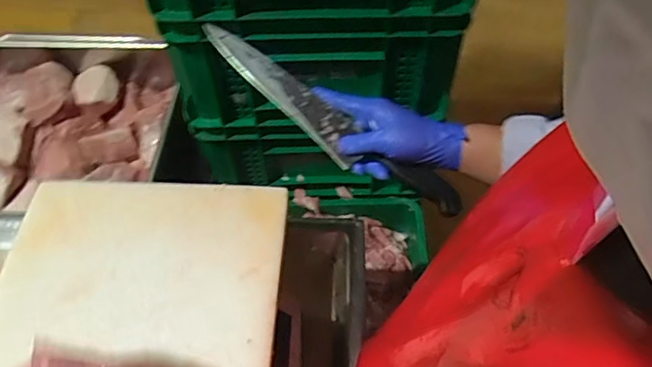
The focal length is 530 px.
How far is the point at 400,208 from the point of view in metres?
1.25

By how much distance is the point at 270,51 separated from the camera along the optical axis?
889 mm

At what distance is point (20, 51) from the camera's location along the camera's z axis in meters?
1.33

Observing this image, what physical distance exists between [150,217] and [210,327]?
0.16 metres

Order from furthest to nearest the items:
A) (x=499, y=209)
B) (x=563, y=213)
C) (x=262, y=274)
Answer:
(x=262, y=274) > (x=499, y=209) > (x=563, y=213)

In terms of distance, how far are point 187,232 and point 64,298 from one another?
0.469ft

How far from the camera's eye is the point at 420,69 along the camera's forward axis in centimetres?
94.3

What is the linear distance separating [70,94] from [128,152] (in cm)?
19.9

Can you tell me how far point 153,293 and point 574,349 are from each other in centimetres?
45.3

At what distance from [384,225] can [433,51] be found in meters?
0.51

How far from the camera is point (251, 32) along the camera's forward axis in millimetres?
852

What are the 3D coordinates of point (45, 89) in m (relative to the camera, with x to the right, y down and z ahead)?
(-0.665, -0.222, 1.257)

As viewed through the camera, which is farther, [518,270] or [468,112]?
[468,112]

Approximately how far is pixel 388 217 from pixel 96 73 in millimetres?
804

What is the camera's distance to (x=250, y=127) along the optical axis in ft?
3.45

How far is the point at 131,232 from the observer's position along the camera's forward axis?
0.61m

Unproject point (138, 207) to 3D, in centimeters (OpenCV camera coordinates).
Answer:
(-22.0, 2.8, 61.9)

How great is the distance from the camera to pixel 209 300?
56.0 centimetres

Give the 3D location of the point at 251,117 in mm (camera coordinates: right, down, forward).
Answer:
(-146, -129, 1032)

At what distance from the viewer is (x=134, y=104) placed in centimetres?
133.6

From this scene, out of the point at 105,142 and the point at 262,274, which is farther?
the point at 105,142

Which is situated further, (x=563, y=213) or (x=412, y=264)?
(x=412, y=264)

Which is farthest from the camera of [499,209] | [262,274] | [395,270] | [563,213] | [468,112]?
[468,112]
